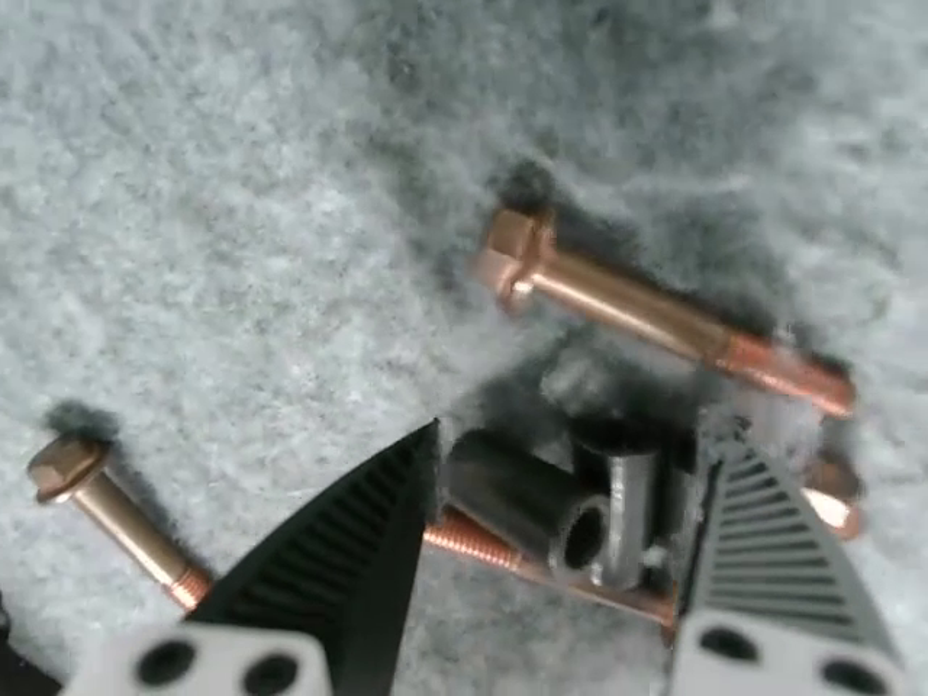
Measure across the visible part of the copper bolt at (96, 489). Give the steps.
Physical size ≈ 4.4 cm
Edges: (42, 450), (183, 554)
Apparent size = √((183 - 42)² + (554 - 450)²) = 175 px
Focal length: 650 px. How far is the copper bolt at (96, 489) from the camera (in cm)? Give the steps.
Distance from the camera = focal length · physical size / apparent size = 650 · 4.4 / 175 = 16.3 cm
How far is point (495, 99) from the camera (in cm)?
11.1
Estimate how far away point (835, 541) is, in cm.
9.3
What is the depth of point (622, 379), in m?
0.13
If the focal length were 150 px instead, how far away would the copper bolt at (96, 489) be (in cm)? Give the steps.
Distance from the camera = focal length · physical size / apparent size = 150 · 4.4 / 175 = 3.8 cm
